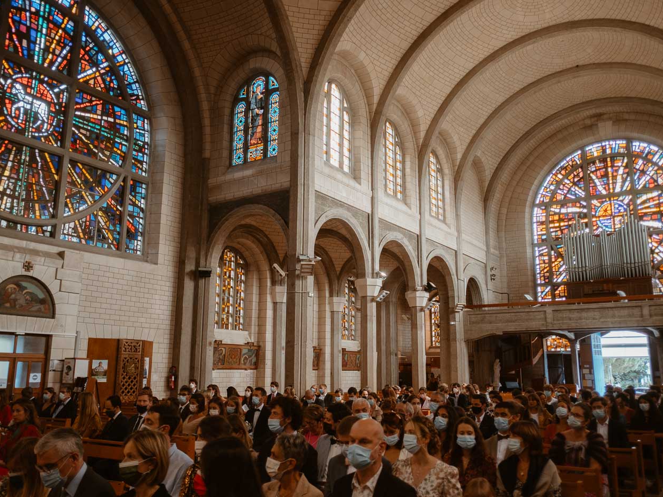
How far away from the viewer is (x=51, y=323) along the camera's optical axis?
12.1 m

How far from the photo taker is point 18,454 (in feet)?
10.9

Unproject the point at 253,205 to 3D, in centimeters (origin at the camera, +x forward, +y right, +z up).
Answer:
(1461, -200, 109)

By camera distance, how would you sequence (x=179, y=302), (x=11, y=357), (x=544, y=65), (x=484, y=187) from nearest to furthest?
(x=11, y=357) → (x=179, y=302) → (x=544, y=65) → (x=484, y=187)

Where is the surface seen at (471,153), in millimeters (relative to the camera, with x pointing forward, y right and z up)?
(21313, 5233, 3558)

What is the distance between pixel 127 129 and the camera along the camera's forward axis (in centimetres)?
1456

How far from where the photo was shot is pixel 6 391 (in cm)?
1055

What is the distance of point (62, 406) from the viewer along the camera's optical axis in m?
8.79

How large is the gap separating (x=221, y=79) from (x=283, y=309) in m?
7.04

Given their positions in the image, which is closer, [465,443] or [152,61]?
[465,443]

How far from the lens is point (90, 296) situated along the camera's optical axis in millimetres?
13042

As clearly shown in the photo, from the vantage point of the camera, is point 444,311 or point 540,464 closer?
point 540,464

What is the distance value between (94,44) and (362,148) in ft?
24.3

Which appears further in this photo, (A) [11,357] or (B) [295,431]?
(A) [11,357]

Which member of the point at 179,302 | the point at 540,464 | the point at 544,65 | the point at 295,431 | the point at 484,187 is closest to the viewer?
the point at 540,464

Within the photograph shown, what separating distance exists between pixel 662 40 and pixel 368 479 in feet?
58.1

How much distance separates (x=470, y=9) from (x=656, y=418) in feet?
39.6

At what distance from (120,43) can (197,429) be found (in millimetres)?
11783

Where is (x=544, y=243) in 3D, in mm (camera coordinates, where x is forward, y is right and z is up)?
(24669, 9210, 219)

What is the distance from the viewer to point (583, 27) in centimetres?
1704

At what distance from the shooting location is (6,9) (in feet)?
40.3

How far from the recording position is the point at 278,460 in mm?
3296

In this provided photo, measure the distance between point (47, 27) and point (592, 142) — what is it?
20.8 metres
